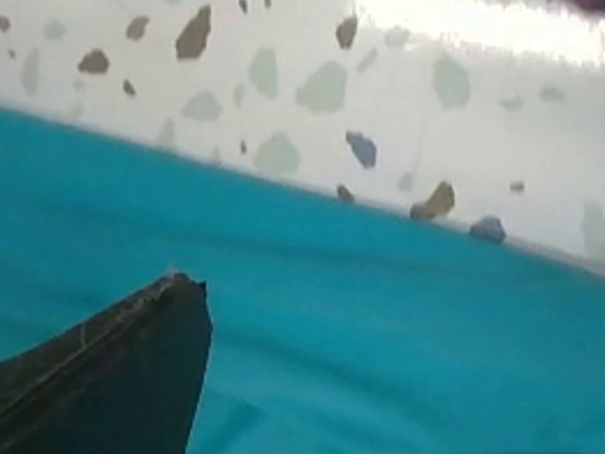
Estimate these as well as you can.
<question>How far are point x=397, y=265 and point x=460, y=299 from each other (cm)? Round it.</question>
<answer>Around 3 cm, point to point.</answer>
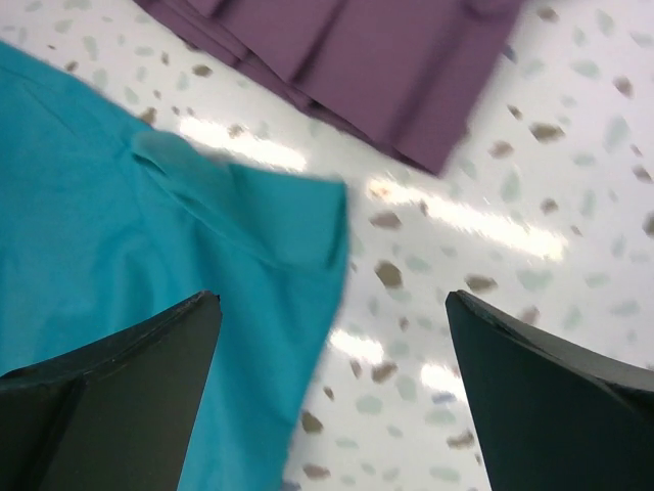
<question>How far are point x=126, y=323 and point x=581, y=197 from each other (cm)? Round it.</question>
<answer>Around 33 cm, point to point.</answer>
